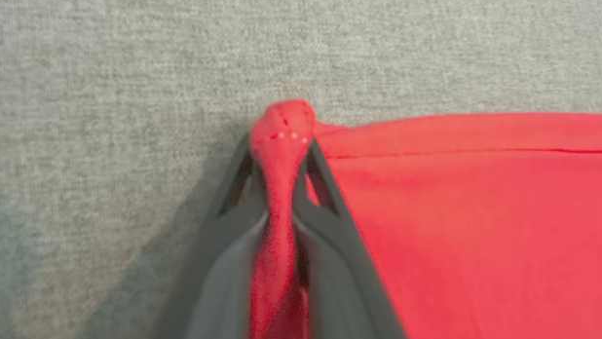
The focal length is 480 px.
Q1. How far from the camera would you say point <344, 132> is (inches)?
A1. 4.6

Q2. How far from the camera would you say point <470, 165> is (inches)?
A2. 5.5

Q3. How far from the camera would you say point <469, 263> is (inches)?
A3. 5.4

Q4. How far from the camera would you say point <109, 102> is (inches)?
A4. 3.5

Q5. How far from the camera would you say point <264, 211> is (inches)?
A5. 3.1

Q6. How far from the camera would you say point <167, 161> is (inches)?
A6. 3.7

